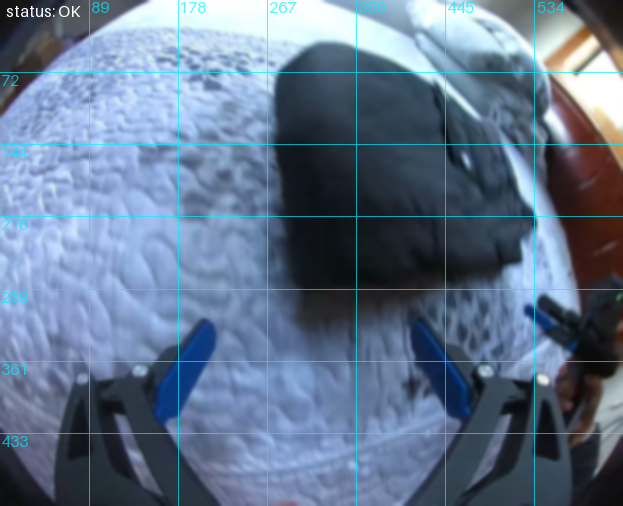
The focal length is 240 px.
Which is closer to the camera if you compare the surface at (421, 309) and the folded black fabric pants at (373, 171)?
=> the folded black fabric pants at (373, 171)
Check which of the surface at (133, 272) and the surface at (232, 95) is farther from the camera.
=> the surface at (232, 95)
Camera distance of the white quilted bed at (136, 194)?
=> 6 inches
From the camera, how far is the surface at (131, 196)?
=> 5 inches
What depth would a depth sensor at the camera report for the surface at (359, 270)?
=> 5 inches
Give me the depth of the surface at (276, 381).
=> 5 inches
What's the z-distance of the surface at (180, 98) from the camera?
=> 7 inches
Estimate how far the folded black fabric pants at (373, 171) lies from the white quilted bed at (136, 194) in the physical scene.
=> 7 inches
